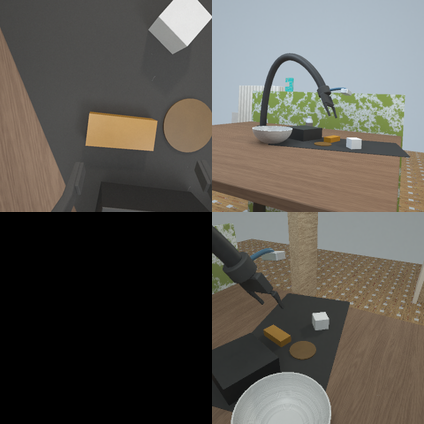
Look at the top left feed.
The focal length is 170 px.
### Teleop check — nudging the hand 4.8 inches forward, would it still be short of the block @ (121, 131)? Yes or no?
no

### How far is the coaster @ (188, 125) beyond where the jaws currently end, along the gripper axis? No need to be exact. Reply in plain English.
The approach-axis offset between the TCP and the coaster @ (188, 125) is 5 inches.

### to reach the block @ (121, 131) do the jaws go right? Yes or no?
no

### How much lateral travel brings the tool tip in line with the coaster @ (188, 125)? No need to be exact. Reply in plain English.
Relative to the jaws, the side-to-side position of the coaster @ (188, 125) is 4 inches to the right.

